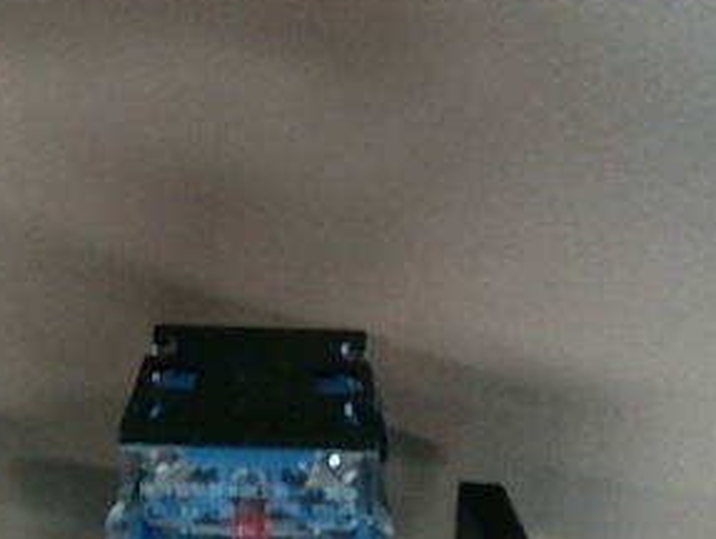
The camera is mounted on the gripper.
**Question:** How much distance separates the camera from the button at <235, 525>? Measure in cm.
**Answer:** Looks like 12.8 cm.

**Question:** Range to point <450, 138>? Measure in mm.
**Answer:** Looks like 132 mm.

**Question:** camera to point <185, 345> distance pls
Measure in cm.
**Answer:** Estimated at 14.1 cm.

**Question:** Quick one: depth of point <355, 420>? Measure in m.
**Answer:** It's roughly 0.131 m from the lens.

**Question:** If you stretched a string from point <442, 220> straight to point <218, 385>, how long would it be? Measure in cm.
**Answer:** I'd say 3.9 cm.

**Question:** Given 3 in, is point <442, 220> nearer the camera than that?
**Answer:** No.

